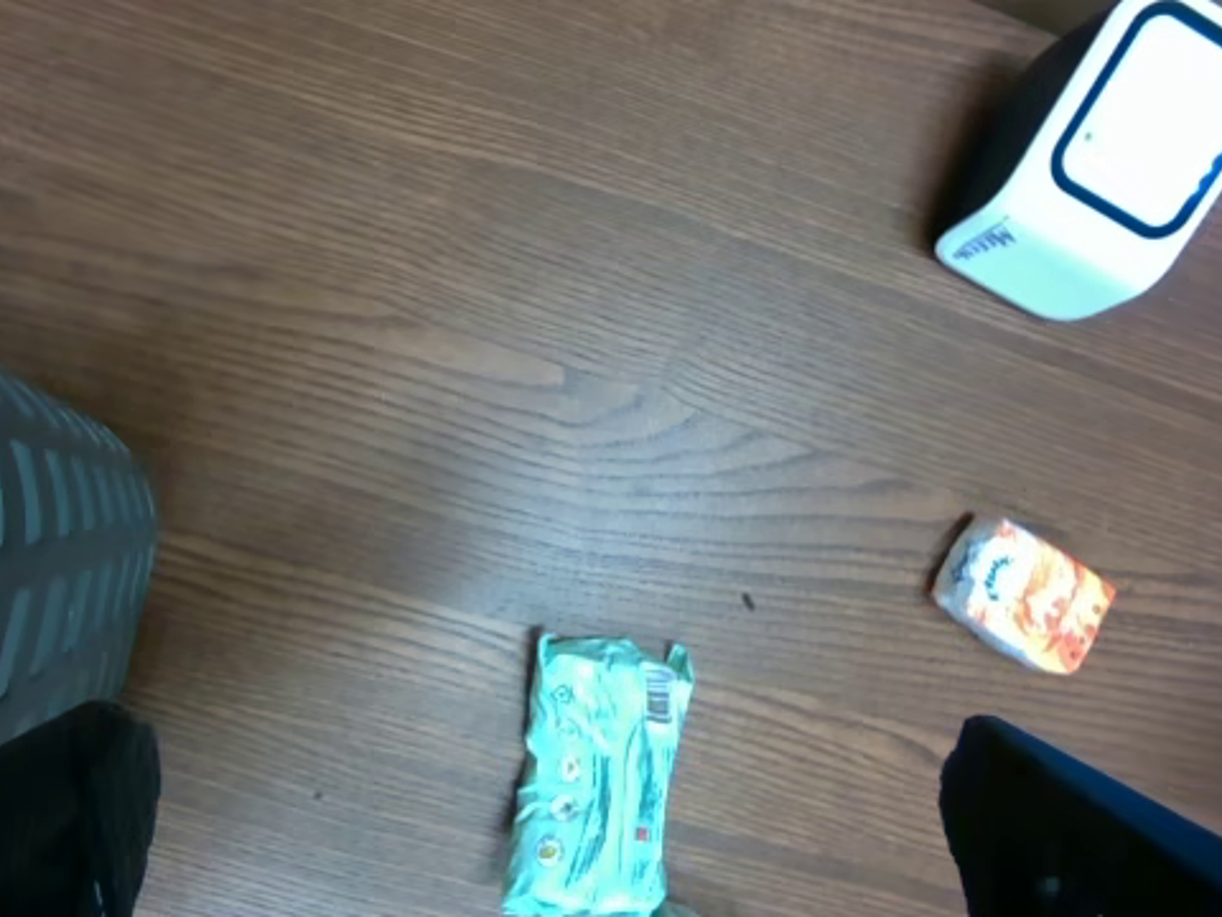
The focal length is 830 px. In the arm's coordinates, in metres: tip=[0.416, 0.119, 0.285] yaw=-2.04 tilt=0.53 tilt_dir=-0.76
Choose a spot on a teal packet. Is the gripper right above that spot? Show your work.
Teal packet: pixel (607, 691)
Where the gripper would land: (432, 563)
Offset right in the image ≈ 0.078 m
Offset up in the image ≈ -0.056 m
Image right, in the arm's axes = (cos(yaw), sin(yaw)) = (cos(-2.04), sin(-2.04)) = (-0.452, -0.892)
Image up, in the arm's axes = (-sin(yaw), cos(yaw)) = (0.892, -0.452)
Move = offset right × image right + offset up × image up = 0.078 × (-0.452, -0.892) + (-0.056) × (0.892, -0.452) = (-0.085, -0.044) m
Goal = tip + move = (0.416, 0.119) + (-0.085, -0.044) = (0.331, 0.075) m
Distance to move = √((-0.085)² + (-0.044)²) = 0.096 m
Lined up (within 0.02 m)? 0.096 ≥ 0.02, so no
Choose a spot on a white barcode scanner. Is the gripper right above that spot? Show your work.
White barcode scanner: pixel (1134, 118)
Where the gripper would land: (432, 563)
Offset right in the image ≈ 0.297 m
Offset up in the image ≈ 0.199 m
Image right, in the arm's axes = (cos(yaw), sin(yaw)) = (cos(-2.04), sin(-2.04)) = (-0.452, -0.892)
Image up, in the arm's axes = (-sin(yaw), cos(yaw)) = (0.892, -0.452)
Move = offset right × image right + offset up × image up = 0.297 × (-0.452, -0.892) + 0.199 × (0.892, -0.452) = (0.043, -0.355) m
Goal = tip + move = (0.416, 0.119) + (0.043, -0.355) = (0.459, -0.236) m
Distance to move = √(0.043² + (-0.355)²) = 0.358 m
Lined up (within 0.02 m)? 0.358 ≥ 0.02, so no
